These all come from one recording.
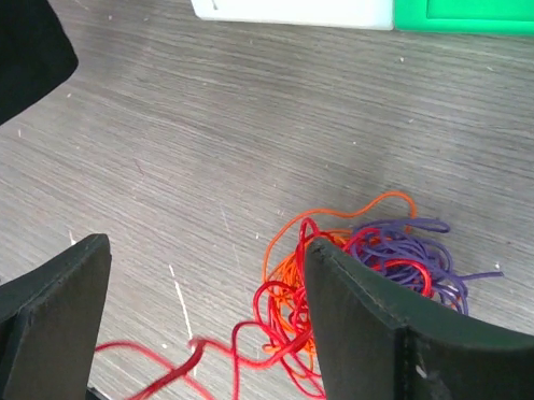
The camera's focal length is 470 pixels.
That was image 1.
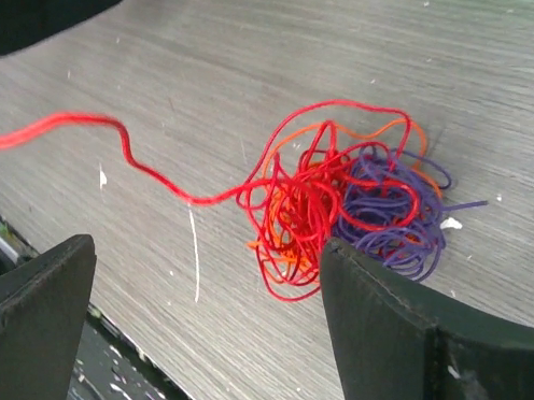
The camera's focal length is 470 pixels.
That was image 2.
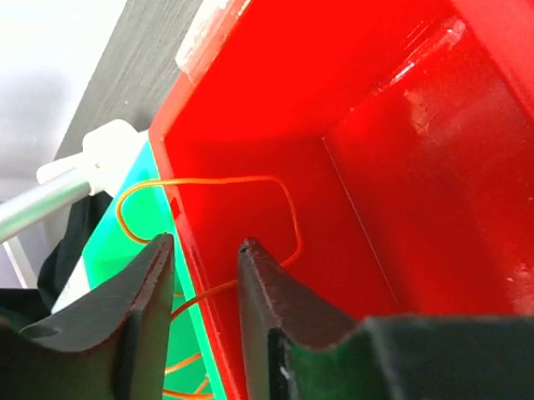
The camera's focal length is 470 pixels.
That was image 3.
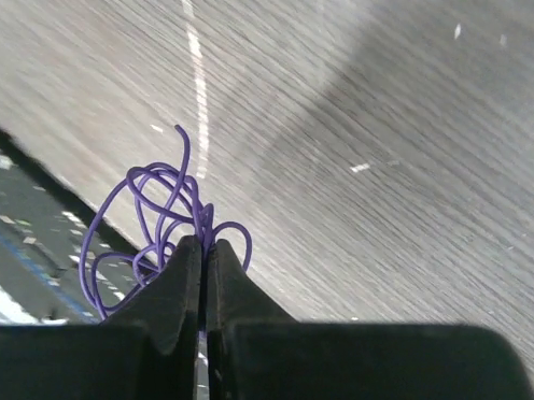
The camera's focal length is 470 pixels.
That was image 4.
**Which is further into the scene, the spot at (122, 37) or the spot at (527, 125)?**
the spot at (122, 37)

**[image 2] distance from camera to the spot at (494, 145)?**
263 millimeters

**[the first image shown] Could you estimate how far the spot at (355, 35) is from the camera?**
281 millimeters

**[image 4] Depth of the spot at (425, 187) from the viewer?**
182 millimeters

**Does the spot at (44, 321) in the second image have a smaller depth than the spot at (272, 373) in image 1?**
yes

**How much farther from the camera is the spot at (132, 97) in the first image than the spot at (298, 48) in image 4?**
170 millimeters

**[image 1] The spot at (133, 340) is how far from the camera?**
353 millimeters

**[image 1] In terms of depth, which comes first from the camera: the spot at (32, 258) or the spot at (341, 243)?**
the spot at (341, 243)

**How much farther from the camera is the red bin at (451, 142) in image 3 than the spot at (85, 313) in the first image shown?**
43 millimeters

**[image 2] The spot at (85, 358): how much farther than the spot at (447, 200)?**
117 millimeters

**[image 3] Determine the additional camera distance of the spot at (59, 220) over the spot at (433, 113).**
456 millimeters

